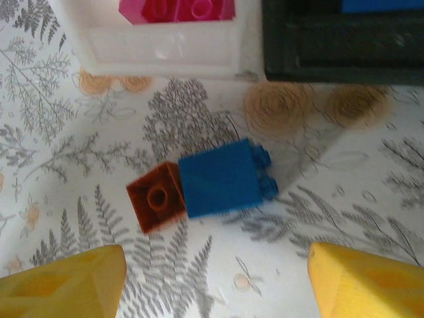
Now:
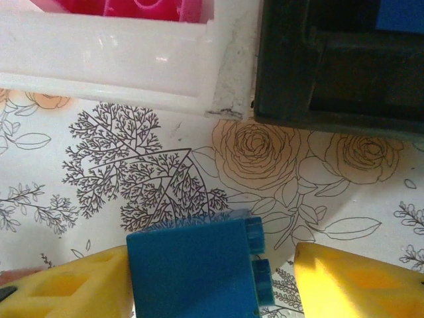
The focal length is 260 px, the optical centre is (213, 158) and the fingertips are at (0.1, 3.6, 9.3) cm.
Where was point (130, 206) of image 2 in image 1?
[187, 153]
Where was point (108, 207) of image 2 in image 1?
[172, 155]
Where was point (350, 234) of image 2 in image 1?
[344, 165]
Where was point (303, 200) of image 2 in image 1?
[308, 142]
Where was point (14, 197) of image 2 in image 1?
[112, 151]
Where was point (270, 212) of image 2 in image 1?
[284, 152]
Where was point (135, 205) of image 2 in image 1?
[190, 152]
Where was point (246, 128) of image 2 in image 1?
[267, 94]
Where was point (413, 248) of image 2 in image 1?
[393, 174]
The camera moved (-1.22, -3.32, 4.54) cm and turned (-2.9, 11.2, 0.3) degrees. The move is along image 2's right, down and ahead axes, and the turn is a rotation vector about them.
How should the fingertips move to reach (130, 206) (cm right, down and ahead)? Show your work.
Match in image 1: (187, 153)
Lens distortion: small
Without the rotation = (187, 153) rotated by (2.9, -11.2, -0.3) degrees = (134, 140)
Parallax in y = 140 - 206 = -66 px
Pixels from centre = 140 - 158 = -18 px
Depth = (focal length × move down - pixels from centre × move ahead) / parallax = (260 × (-3.32) - (-18) × 4.54) / (-66) = (-863.2 - (-81.72)) / (-66) = -781.48 / (-66) = 11.8 cm
Right of the camera = (x - centre x) × depth / focal length = (130 - 213) × 11.8 / 260 = -3.8 cm
Down from the camera = (y - centre y) × depth / focal length = (206 - 158) × 11.8 / 260 = 2.2 cm
From the fingertips = (right, down, depth) - fingertips = (-3.8, 2.2, 11.8) - (0.1, 3.6, 9.3) = (-3.9, -1.4, 2.5) cm
Would the fingertips close on that exact spot? no
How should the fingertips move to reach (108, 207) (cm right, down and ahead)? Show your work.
Match in image 1: (172, 155)
Lens distortion: small
Without the rotation = (172, 155) rotated by (2.9, -11.2, -0.3) degrees = (117, 142)
Parallax in y = 142 - 207 = -65 px
Pixels from centre = 142 - 158 = -16 px
Depth = (focal length × move down - pixels from centre × move ahead) / parallax = (260 × (-3.32) - (-16) × 4.54) / (-65) = (-863.2 - (-72.64)) / (-65) = -790.56 / (-65) = 12.2 cm
Right of the camera = (x - centre x) × depth / focal length = (108 - 213) × 12.2 / 260 = -4.9 cm
Down from the camera = (y - centre y) × depth / focal length = (207 - 158) × 12.2 / 260 = 2.3 cm
From the fingertips = (right, down, depth) - fingertips = (-4.9, 2.3, 12.2) - (0.1, 3.6, 9.3) = (-5.0, -1.3, 2.9) cm
Would the fingertips close on that exact spot? no
